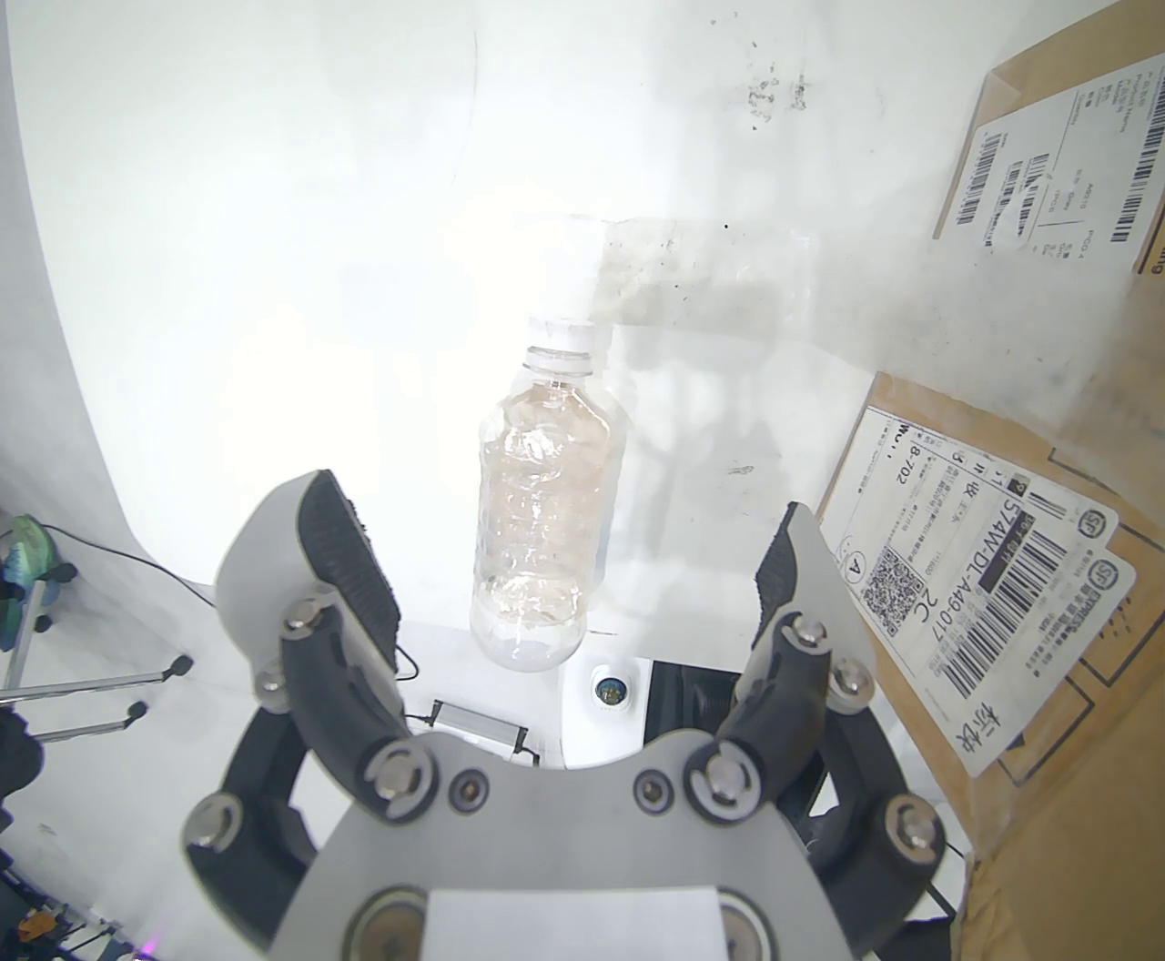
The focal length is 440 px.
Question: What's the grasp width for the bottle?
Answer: 5.7 centimeters

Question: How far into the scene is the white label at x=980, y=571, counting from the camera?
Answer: 13.3 centimeters

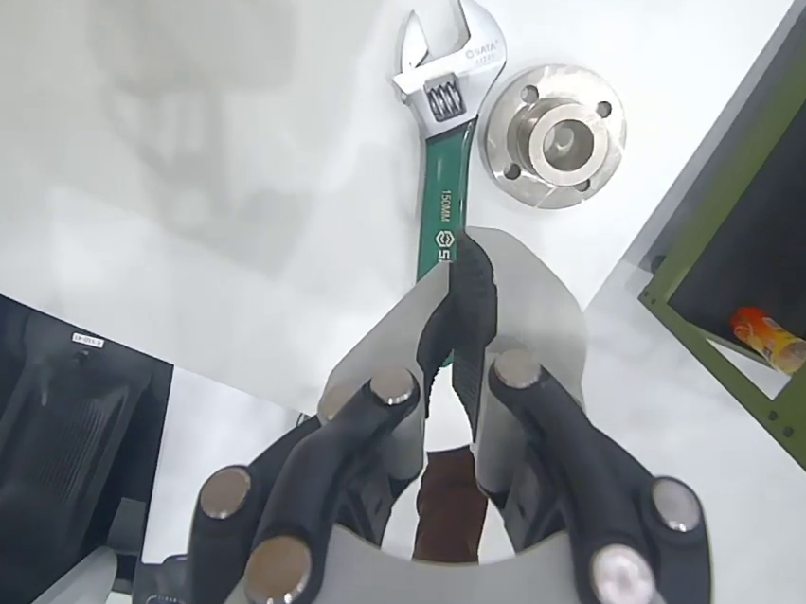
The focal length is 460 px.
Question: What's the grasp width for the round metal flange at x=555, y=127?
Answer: 5.7 centimeters

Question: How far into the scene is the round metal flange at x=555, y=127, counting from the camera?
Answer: 16.9 centimeters

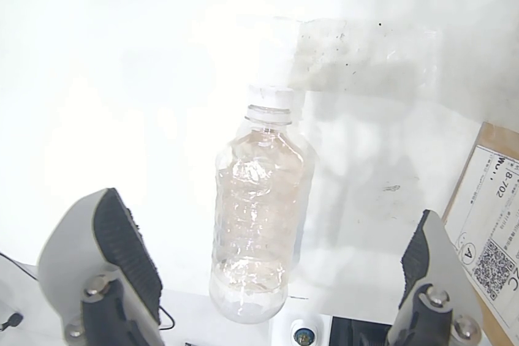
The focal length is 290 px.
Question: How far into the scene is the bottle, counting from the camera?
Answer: 18.7 centimeters

